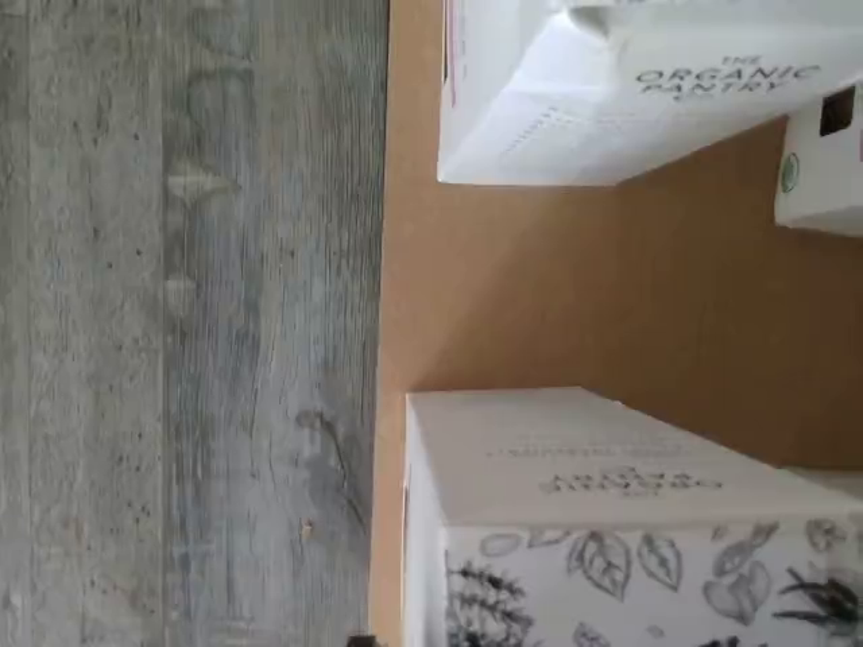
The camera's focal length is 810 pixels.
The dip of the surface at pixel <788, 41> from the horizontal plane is 82 deg.
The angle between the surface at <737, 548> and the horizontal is 8 deg.
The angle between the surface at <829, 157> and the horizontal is 86 deg.
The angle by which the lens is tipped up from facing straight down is 7 deg.
